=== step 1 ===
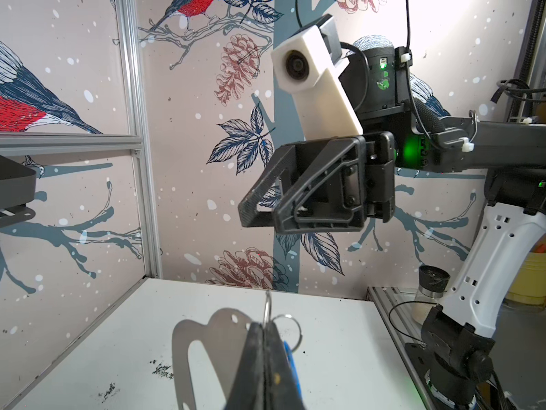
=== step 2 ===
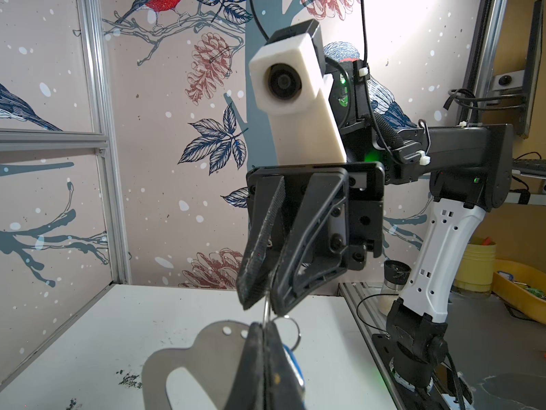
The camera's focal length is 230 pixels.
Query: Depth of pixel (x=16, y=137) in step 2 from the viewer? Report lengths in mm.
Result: 391
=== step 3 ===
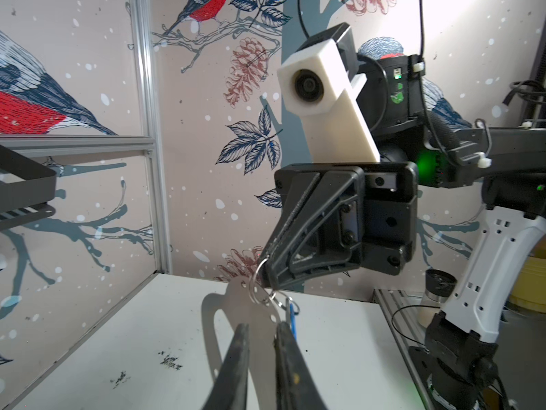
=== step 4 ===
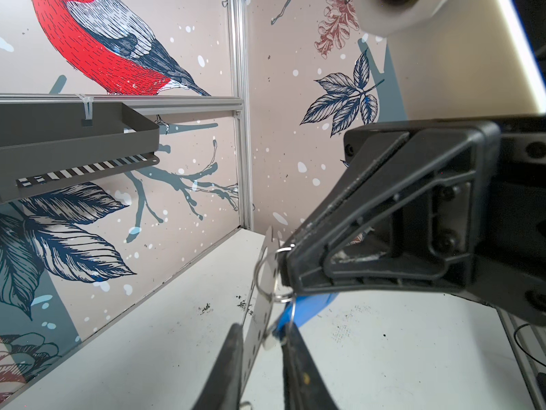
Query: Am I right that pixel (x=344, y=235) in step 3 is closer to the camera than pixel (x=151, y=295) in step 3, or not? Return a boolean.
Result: true
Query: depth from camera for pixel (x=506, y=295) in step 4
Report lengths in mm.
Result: 96
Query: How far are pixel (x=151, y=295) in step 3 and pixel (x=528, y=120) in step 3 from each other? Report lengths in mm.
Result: 863
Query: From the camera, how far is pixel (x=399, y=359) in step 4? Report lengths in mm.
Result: 436
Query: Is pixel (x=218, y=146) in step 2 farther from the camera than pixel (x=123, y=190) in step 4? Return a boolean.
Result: true
